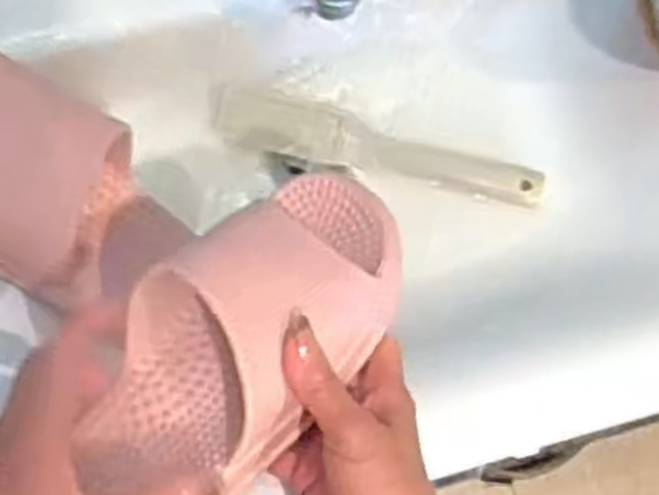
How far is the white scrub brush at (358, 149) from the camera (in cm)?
66.2
